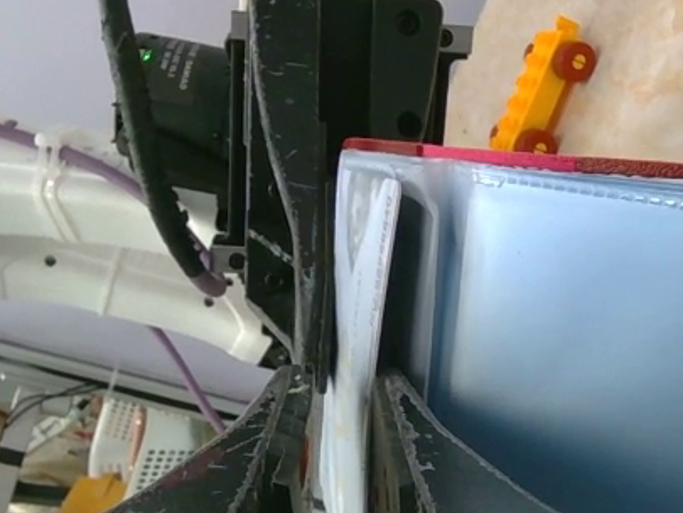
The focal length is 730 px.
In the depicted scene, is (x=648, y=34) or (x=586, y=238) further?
(x=648, y=34)

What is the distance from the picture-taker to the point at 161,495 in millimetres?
80

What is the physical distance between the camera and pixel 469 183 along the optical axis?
5.19 inches

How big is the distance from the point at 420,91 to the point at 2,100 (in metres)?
0.633

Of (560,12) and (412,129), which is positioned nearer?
(412,129)

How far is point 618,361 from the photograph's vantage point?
11.1cm

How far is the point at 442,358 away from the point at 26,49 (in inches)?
27.58

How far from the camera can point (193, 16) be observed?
734 millimetres

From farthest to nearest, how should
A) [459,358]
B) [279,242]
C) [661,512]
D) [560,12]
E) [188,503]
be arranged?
[560,12] → [279,242] → [459,358] → [661,512] → [188,503]

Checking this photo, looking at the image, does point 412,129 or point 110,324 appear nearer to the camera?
point 412,129

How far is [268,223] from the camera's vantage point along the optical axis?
24.0 cm

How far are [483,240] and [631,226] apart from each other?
0.088 ft

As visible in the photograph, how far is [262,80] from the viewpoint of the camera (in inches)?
8.54

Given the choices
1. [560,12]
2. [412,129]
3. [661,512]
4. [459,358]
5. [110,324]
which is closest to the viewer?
[661,512]

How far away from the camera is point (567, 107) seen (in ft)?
1.692

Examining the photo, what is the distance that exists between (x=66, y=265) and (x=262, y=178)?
10.31 inches

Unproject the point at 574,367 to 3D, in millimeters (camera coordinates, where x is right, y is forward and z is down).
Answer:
(38, 116, 18)

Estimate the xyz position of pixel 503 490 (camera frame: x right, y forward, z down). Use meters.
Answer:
(0.019, 0.083, 0.027)

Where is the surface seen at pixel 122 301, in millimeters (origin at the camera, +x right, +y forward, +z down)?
(-141, 474, 29)

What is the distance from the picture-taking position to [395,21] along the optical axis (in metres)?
0.220

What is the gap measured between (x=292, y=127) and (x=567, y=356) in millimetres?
120

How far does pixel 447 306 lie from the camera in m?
0.136

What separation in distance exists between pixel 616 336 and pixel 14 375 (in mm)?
814
